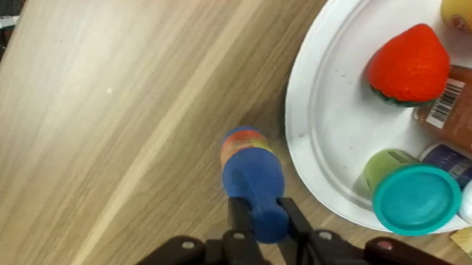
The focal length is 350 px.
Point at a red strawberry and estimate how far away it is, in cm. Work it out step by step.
Location: (410, 65)
Edge pixels: (390, 39), (430, 104)
Apparent span = sqrt((430 - 390)^2 + (104 - 39)^2) = 76 px
True span: about 4.7 cm
Distance from the camera = focal length * true span / apparent span = 350 * 4.7 / 76 = 21.6 cm
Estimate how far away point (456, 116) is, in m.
0.215
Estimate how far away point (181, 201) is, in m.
0.298
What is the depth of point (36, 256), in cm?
32.8
